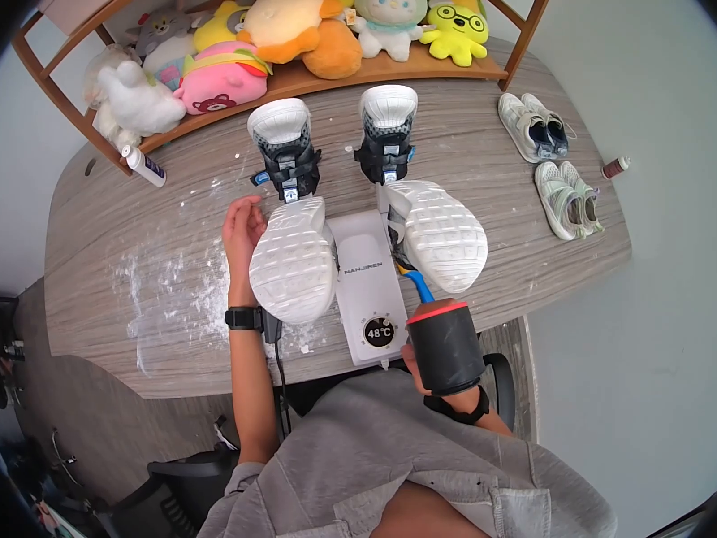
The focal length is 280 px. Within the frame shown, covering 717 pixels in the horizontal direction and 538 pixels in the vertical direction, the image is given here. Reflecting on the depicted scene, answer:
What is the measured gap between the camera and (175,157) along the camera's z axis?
0.49 m

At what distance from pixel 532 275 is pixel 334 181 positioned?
0.43m

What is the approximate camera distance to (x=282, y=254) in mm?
235

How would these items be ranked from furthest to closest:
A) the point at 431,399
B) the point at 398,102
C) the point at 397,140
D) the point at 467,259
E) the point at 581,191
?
the point at 581,191 > the point at 431,399 > the point at 397,140 > the point at 398,102 > the point at 467,259

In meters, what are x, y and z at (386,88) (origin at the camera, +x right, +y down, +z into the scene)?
(0.029, -0.193, 0.248)

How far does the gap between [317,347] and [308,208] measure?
9.77 inches

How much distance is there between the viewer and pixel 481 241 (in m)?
0.23

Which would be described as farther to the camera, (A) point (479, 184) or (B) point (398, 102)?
(A) point (479, 184)

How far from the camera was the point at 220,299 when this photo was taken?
1.478 feet

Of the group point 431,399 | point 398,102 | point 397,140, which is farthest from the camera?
point 431,399

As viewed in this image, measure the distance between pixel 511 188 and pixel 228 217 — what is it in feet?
1.79

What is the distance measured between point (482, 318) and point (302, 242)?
36.5 centimetres

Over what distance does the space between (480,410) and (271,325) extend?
1.122 ft

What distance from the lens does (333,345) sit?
17.51 inches

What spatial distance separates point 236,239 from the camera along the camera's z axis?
0.38m

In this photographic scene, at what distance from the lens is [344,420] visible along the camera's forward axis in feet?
1.24

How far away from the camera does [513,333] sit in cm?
127.2

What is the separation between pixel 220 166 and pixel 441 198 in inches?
17.61

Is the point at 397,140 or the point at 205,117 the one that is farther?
the point at 205,117

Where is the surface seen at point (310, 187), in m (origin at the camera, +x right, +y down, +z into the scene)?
(-0.062, -0.105, 0.341)

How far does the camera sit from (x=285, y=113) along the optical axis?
240 mm

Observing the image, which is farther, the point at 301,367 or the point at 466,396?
the point at 301,367

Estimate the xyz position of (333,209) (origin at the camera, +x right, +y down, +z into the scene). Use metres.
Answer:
(-0.046, -0.107, 0.490)
